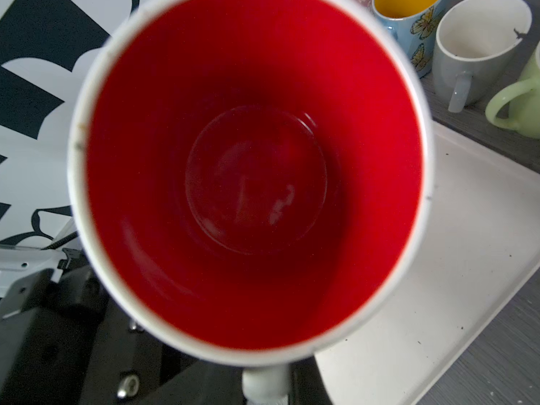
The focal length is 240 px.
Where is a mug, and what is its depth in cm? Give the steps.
Pixel: (483, 27)
Edges: (438, 26), (505, 67)
Apparent size = sqrt((505 - 438)**2 + (67 - 26)**2) = 79 px
Physical size ~ 8.1 cm
Depth = focal length * physical size / apparent size = 240 * 8.1 / 79 = 24.6 cm
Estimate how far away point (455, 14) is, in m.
0.272
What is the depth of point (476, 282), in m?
0.277
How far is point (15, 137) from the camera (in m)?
0.498
